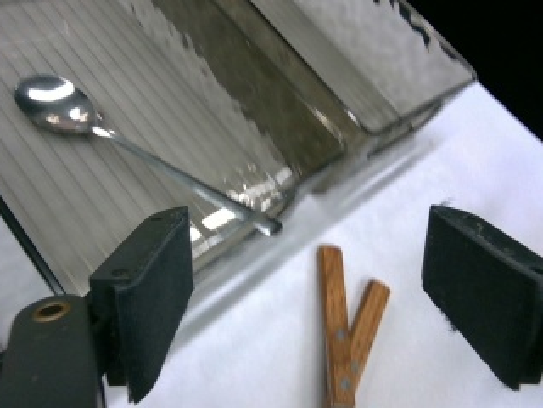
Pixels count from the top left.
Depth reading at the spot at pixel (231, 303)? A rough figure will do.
About 22cm.
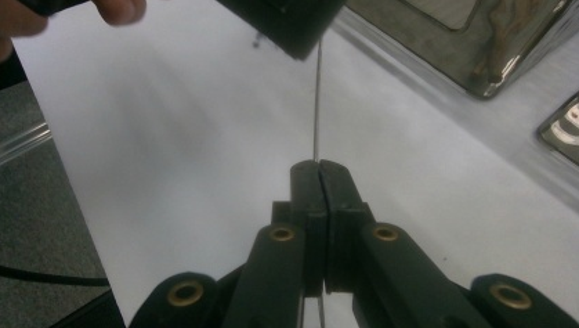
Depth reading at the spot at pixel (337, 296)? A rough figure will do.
About 14cm.
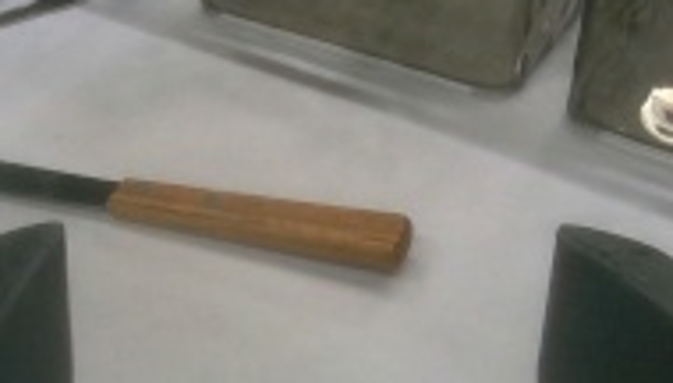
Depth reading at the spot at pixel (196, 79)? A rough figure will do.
About 31cm.
